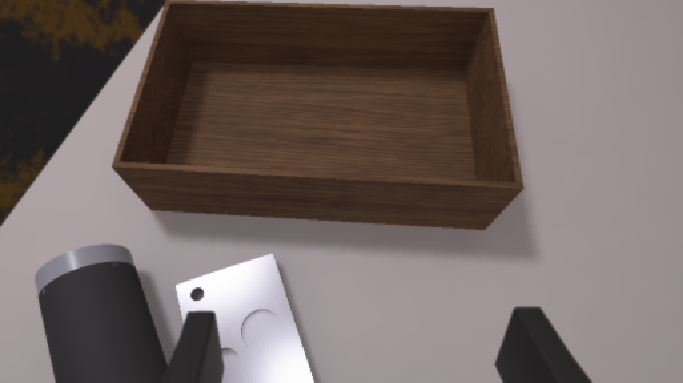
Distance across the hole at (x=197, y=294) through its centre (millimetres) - 11 mm
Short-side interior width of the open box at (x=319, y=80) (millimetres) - 171 mm
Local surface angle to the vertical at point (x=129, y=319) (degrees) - 37°
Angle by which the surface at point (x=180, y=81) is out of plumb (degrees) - 2°
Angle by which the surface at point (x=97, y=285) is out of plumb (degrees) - 61°
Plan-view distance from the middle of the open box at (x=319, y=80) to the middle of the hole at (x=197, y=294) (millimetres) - 187 mm
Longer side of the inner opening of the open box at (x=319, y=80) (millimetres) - 288 mm
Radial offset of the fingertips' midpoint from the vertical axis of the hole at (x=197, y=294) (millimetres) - 124 mm
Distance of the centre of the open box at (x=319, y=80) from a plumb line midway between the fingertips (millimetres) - 219 mm
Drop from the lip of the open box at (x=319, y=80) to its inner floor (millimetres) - 75 mm
